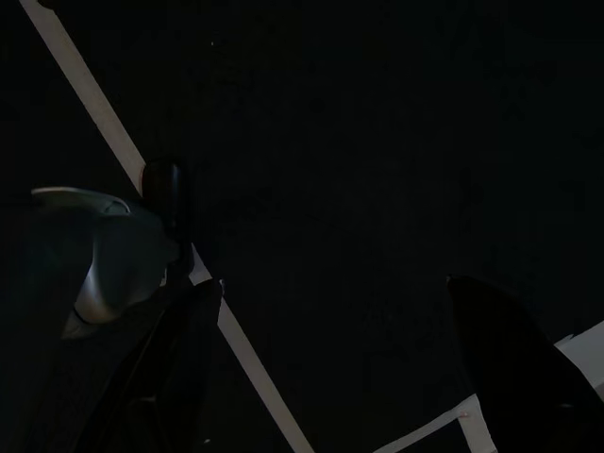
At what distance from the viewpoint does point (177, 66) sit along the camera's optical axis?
559 millimetres

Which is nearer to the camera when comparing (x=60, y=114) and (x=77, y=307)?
(x=77, y=307)

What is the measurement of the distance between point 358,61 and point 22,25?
18.84 inches

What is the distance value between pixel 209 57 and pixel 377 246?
399 mm

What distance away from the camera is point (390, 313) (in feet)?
2.220

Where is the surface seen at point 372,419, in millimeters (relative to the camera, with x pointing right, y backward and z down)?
(128, -690, 361)

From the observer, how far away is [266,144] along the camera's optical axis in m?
0.593

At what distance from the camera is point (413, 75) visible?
2.024 ft

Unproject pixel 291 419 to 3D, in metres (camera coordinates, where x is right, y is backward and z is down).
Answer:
(-0.019, -0.672, 0.351)

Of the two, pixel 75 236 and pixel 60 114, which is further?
pixel 60 114

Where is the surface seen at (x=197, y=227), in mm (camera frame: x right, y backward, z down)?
(-162, -596, 11)

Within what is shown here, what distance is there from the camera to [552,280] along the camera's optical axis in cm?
70.5

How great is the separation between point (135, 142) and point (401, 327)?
536 millimetres

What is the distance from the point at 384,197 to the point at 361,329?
23.6 cm

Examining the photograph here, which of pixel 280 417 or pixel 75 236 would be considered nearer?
pixel 75 236

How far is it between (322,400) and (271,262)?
10.65 inches

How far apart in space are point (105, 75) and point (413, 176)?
1.631 feet

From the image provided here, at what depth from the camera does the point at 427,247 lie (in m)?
0.667

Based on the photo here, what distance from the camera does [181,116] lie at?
1.873 feet

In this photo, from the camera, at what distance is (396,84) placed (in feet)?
2.011

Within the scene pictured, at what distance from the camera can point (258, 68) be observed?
574 millimetres
